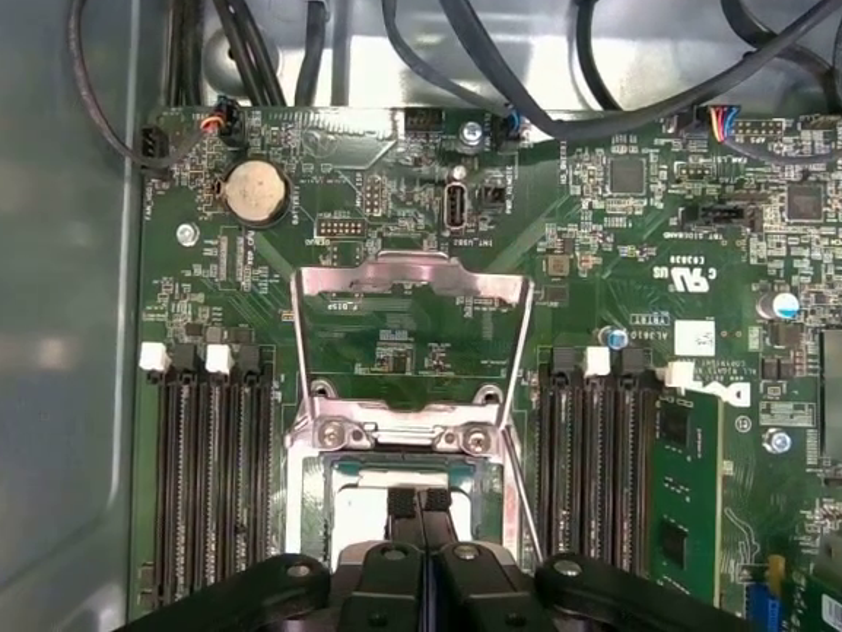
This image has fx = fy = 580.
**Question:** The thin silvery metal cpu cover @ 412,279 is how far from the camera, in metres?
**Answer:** 0.190 m.

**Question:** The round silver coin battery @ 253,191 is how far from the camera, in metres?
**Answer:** 0.189 m.

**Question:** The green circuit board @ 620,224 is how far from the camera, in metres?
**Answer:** 0.191 m.

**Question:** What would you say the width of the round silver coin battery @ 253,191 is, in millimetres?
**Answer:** 21 mm.

